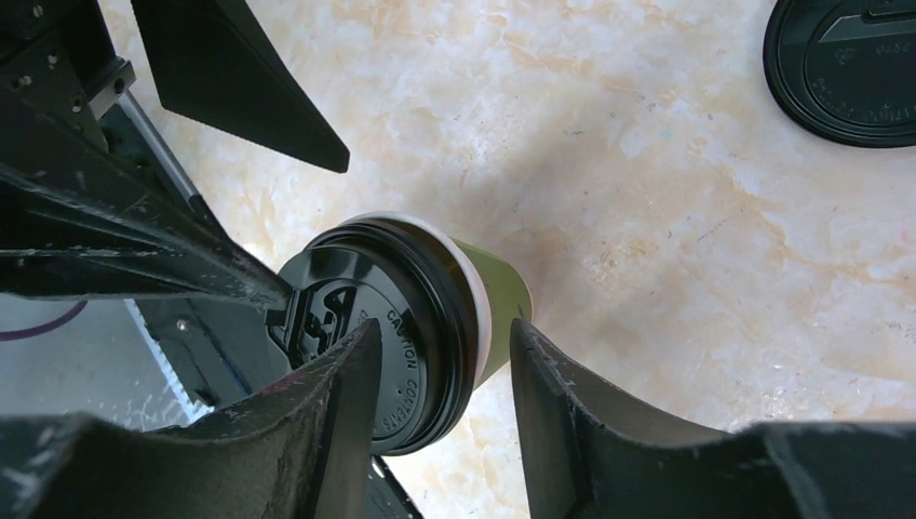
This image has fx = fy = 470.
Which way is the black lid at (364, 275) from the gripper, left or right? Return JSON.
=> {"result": "left"}
